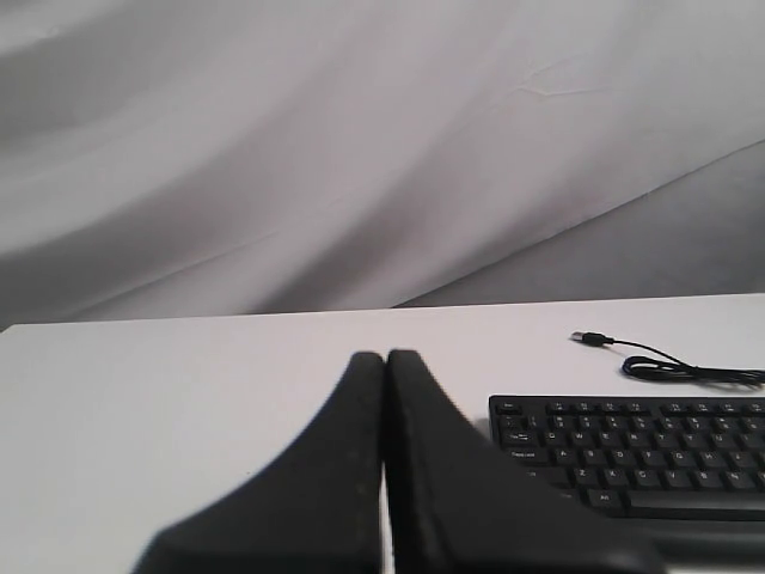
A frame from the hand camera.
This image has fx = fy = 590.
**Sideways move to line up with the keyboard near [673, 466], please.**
Right: 0.148 m.

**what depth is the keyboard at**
0.303 m.

